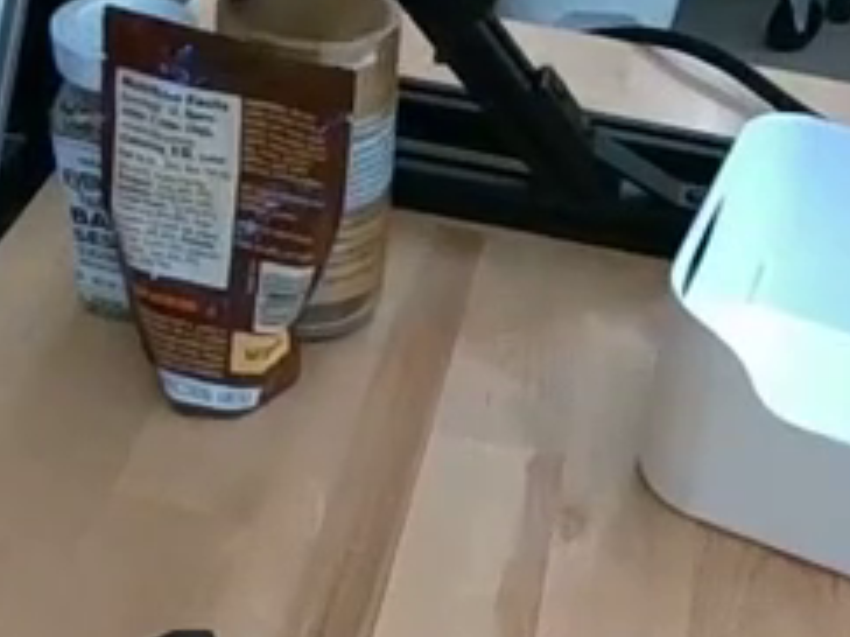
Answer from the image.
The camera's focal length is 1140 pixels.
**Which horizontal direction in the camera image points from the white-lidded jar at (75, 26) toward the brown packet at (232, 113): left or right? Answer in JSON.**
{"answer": "right"}

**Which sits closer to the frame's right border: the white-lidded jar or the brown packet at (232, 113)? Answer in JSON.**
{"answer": "the brown packet"}

